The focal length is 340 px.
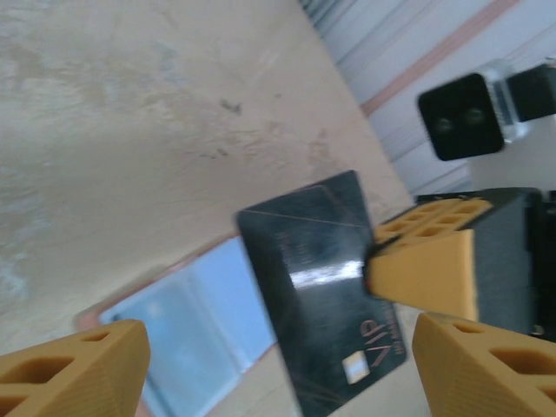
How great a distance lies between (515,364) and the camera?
0.07 metres

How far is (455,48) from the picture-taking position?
57.5 centimetres

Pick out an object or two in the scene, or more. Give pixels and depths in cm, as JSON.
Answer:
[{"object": "black credit card", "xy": [322, 286], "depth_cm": 12.7}]

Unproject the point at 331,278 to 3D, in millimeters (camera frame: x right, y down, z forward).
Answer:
(22, 27, 128)

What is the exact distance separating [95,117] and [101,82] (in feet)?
0.14

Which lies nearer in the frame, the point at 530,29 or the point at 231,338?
the point at 231,338

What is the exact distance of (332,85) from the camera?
0.61 m

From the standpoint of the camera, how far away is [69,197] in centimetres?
24.7

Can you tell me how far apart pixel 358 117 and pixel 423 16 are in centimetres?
21.1

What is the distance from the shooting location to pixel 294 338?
0.12 meters

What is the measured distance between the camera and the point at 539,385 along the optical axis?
57mm

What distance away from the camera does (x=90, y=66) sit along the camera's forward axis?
0.31 meters

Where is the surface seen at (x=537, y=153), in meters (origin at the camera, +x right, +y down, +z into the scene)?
(0.126, -0.025, 0.160)

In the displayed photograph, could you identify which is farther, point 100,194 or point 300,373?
point 100,194

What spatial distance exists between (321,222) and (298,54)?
52.3 cm

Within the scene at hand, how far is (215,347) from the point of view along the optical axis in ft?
0.86

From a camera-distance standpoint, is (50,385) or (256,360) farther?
(256,360)

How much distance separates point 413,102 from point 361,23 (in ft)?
0.64
